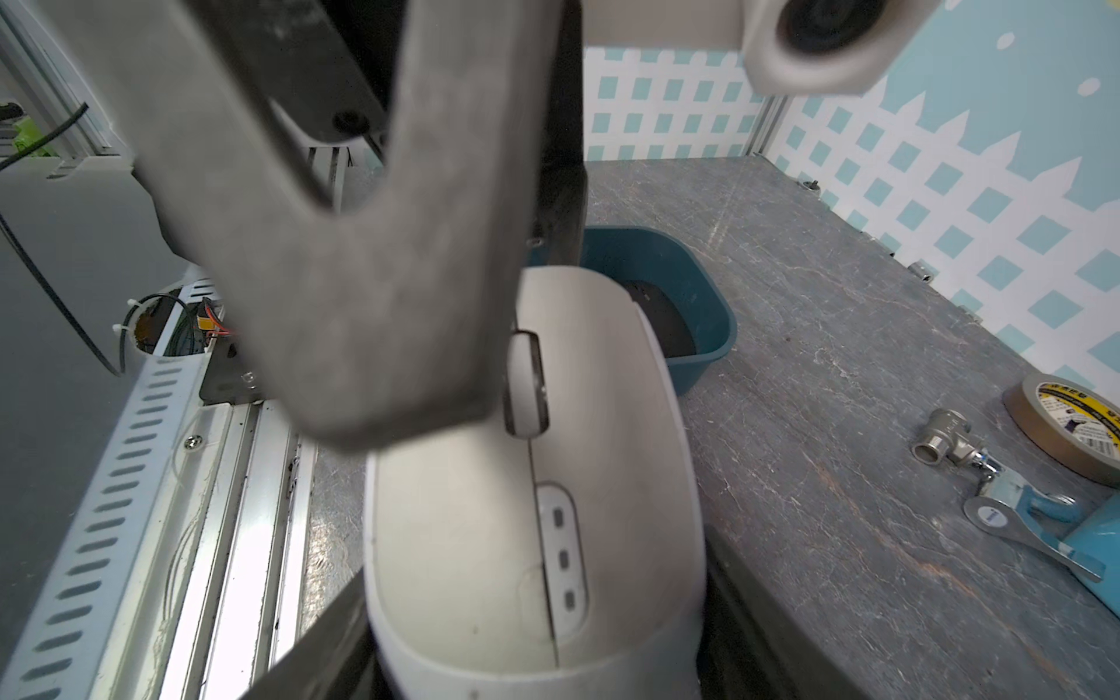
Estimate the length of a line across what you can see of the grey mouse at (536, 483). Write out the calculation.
Physical span ~ 6.2 cm
Edges: (365, 483), (695, 483)
Span in the image = 695 - 365 = 330 px
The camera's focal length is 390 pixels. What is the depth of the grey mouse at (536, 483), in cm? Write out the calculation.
Distance from the camera = focal length * physical span / span in the image = 390 * 6.2 / 330 = 7.3 cm
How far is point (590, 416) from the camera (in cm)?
7.4
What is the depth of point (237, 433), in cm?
28.4
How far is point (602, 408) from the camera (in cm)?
7.5
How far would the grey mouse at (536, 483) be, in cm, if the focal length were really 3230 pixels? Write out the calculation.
Distance from the camera = focal length * physical span / span in the image = 3230 * 6.2 / 330 = 60.7 cm
